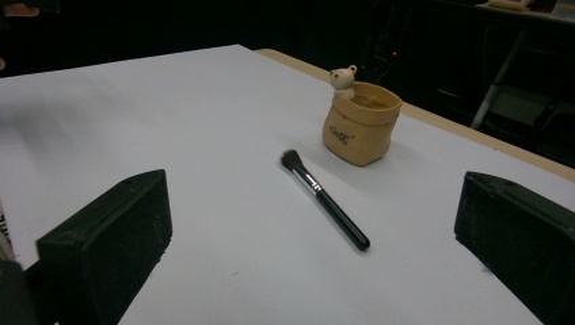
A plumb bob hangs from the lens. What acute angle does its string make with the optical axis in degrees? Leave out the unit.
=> 54
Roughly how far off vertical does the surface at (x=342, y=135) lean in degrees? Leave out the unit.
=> 0
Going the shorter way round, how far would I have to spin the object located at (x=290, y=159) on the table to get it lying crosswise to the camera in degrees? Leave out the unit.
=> 60
